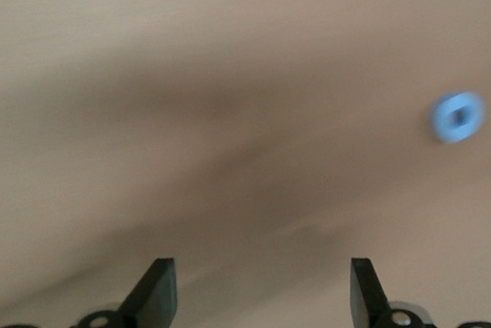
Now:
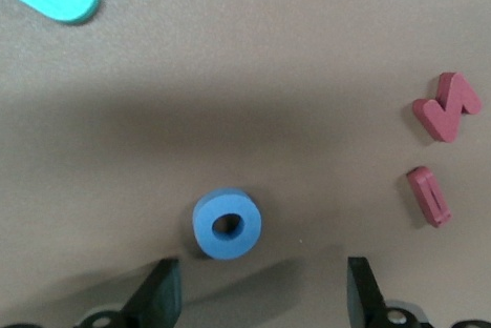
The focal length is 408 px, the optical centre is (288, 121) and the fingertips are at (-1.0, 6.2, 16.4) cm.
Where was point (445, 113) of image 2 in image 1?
out of view
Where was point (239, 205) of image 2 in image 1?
[468, 101]
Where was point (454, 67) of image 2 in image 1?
out of view
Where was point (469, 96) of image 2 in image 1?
out of view
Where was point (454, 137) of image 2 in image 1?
out of view
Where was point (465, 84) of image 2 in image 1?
out of view
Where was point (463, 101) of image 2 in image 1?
out of view
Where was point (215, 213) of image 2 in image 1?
[451, 108]
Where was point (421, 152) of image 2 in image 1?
out of view
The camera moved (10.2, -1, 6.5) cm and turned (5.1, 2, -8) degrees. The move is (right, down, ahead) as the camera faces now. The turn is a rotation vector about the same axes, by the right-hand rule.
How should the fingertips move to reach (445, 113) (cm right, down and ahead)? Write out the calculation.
Same point in image 1: out of view, so can't triangulate
Depth by eye ≈ 17.0 cm
Right of the camera = (x - centre x) · depth / focal length = (445 - 288) · 17.0 / 408 = 6.5 cm
Down from the camera = (y - centre y) · depth / focal length = (113 - 121) · 17.0 / 408 = -0.3 cm
Offset = (right, down, depth) - fingertips = (6.5, -0.3, 17.0) - (-1.0, 6.2, 16.4) = (7.5, -6.5, 0.6) cm
Would closing now pinch that exact spot? no
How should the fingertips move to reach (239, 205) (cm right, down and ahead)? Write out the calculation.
Same point in image 1: (468, 101)
Lens distortion: small
Without the rotation = (468, 101) rotated by (-5.1, -2, 8) degrees = (450, 161)
Shift in x = 450 - 239 = 211 px
Pixels from centre = 450 - 288 = 162 px
Depth = (focal length · move right - pixels from centre · move ahead) / shift = (408 · 10.2 - 162 · 6.5) / 211 = (4161.6 - 1053) / 211 = 3108.6 / 211 = 14.7 cm
Right of the camera = (x - centre x) · depth / focal length = (239 - 288) · 14.7 / 408 = -1.8 cm
Down from the camera = (y - centre y) · depth / focal length = (205 - 121) · 14.7 / 408 = 3.0 cm
Offset = (right, down, depth) - fingertips = (-1.8, 3.0, 14.7) - (-1.0, 6.2, 16.4) = (-0.8, -3.2, -1.7) cm
Would closing now pinch that exact spot? no
